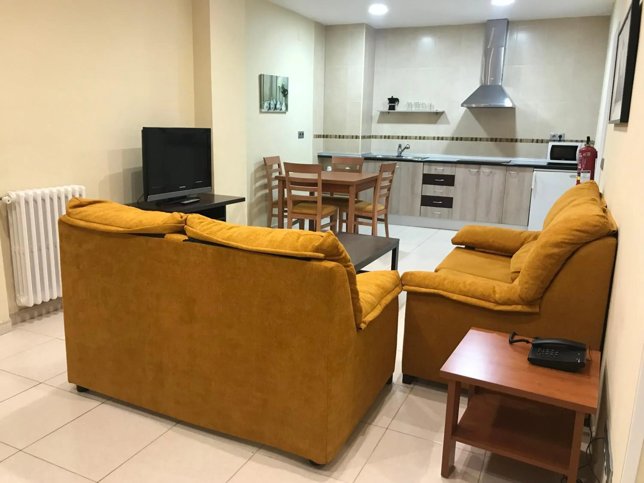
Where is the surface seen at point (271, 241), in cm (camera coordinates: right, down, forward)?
(-18, 0, 186)

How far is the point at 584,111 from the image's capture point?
6.13 metres

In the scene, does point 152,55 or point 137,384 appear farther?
point 152,55

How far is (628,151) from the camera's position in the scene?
2.21 meters

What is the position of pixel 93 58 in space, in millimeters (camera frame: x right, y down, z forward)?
(-1633, -1306, 3691)

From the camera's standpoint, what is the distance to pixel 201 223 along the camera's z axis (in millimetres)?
2012

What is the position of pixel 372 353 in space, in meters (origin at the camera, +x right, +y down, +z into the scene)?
(0.22, 0.48, 2.20)

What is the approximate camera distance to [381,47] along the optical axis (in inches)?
277

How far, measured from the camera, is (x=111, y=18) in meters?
3.80

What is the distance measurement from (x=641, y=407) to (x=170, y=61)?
421 cm

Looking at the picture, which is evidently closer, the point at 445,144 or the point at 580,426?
the point at 580,426

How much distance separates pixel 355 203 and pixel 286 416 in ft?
12.2

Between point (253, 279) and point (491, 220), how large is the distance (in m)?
4.91

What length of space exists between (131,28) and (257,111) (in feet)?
6.16

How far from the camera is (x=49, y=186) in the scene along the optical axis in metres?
3.46

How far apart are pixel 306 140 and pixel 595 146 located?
3463 mm

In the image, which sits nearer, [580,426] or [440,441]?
[580,426]

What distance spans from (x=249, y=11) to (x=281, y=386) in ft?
14.8

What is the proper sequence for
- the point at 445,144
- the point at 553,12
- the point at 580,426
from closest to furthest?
1. the point at 580,426
2. the point at 553,12
3. the point at 445,144

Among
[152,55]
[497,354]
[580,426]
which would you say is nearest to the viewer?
[580,426]

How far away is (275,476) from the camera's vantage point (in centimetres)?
193

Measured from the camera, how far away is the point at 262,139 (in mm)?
5840

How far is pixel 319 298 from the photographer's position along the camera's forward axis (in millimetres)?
1797
